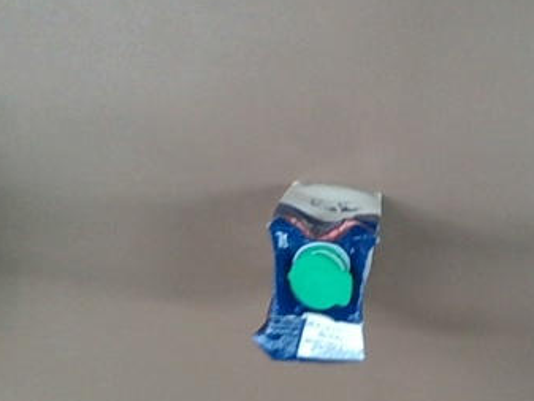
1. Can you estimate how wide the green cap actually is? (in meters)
0.035
